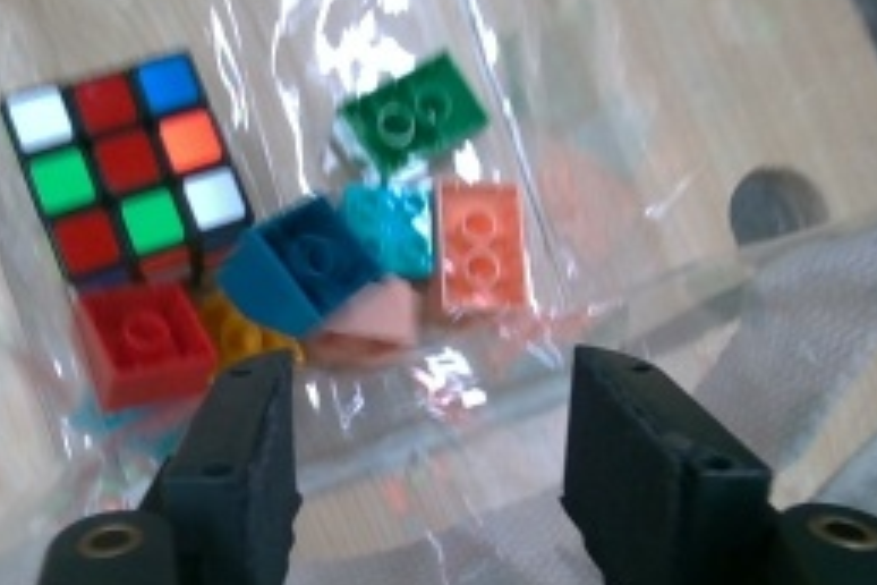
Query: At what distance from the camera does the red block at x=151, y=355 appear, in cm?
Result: Roughly 21.3 centimetres.
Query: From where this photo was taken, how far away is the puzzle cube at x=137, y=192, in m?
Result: About 0.208 metres from the camera.
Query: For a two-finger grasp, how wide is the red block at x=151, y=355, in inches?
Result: I'd say 1.3 inches.
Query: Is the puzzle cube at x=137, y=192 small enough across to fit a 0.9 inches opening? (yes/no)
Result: no
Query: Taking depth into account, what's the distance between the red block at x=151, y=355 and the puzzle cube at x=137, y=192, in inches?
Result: Just about 1.8 inches.
